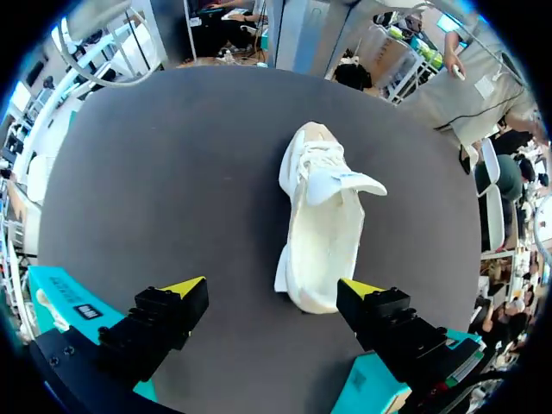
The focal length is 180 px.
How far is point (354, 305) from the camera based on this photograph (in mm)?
76

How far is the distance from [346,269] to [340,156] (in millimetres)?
145

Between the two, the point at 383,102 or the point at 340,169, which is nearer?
the point at 340,169

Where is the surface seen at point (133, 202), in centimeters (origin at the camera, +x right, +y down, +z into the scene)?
(-27.1, -1.8, 27.5)

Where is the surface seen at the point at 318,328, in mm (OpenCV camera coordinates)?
(75, 197, 256)

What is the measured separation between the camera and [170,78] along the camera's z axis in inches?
13.69

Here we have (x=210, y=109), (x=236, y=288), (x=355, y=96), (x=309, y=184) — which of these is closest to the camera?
(x=309, y=184)

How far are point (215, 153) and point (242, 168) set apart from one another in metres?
0.06

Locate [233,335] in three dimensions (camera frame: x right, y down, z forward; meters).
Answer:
(-0.067, 0.205, 0.244)

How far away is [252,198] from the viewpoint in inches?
11.61

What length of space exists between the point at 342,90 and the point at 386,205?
1.026 feet

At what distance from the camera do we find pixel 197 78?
0.35m

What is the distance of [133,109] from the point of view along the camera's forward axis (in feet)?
1.04

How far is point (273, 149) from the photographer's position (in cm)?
31.7

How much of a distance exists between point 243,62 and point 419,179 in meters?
1.88

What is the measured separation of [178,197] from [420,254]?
50.3 centimetres

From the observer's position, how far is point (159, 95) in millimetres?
332

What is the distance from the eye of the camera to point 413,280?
0.932ft

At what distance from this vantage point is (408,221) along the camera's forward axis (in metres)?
0.31

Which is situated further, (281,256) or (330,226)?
(281,256)

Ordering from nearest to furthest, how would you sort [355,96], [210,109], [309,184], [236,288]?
1. [309,184]
2. [236,288]
3. [210,109]
4. [355,96]

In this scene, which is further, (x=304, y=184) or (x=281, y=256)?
(x=281, y=256)

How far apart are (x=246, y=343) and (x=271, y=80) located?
1.809 ft
